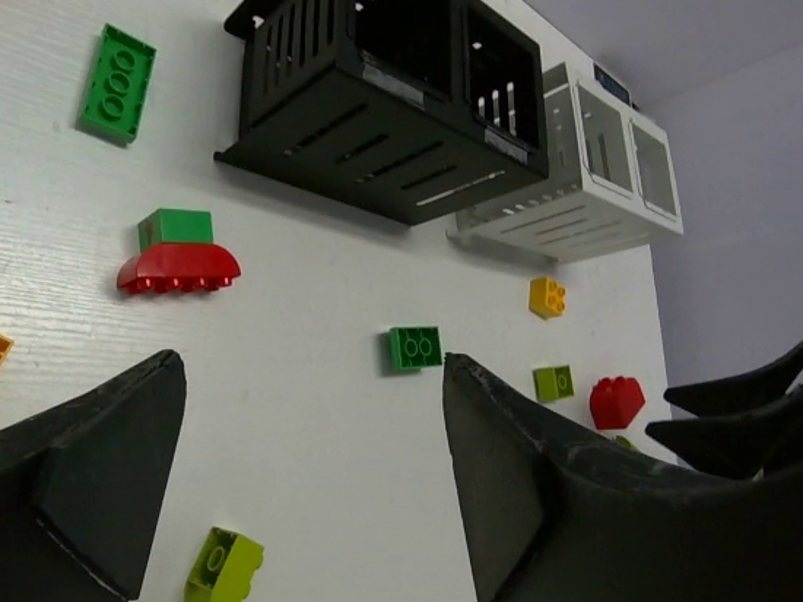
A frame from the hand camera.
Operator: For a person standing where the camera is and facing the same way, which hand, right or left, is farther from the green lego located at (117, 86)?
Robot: right
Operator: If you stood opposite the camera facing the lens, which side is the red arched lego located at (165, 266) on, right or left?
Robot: right
